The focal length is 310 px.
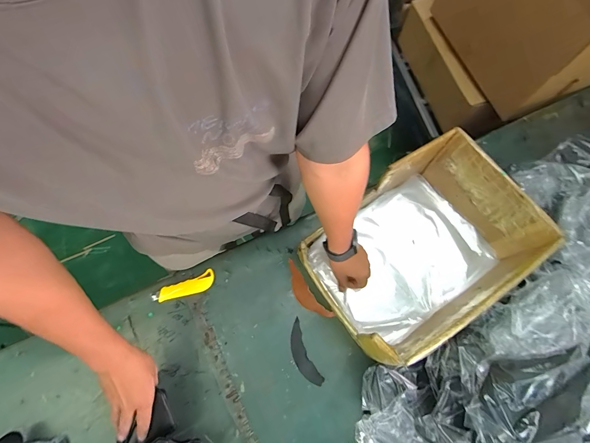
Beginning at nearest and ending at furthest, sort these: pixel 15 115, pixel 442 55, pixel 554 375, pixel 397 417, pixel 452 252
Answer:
pixel 15 115
pixel 554 375
pixel 397 417
pixel 452 252
pixel 442 55

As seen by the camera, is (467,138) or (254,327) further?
(254,327)

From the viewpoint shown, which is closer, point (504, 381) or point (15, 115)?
point (15, 115)

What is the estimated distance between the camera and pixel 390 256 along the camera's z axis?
0.748 m

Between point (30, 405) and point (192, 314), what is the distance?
0.350m

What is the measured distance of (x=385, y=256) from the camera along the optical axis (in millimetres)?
746

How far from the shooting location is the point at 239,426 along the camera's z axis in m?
0.645

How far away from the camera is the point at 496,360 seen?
21.58 inches

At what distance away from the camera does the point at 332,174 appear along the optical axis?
1.356ft

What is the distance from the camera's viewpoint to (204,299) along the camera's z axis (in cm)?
72.3

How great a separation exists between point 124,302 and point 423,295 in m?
0.685

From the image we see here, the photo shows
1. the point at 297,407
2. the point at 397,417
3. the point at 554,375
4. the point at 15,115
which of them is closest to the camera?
the point at 15,115

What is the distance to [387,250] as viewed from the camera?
75.1 cm

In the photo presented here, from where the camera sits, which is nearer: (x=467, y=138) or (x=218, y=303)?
(x=467, y=138)

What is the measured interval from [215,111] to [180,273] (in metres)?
0.571

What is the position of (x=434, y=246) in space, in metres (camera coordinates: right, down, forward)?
(0.336, 0.060, 0.755)

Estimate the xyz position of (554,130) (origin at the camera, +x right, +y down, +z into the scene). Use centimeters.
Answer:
(73.4, -25.6, 88.5)

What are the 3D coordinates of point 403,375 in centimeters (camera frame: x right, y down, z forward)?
(21.6, 30.6, 62.1)

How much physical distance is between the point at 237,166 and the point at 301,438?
593 mm

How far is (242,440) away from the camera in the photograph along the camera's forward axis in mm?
637

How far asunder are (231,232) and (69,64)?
45.3 centimetres

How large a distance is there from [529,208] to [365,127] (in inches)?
17.31

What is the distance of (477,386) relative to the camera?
0.548 m
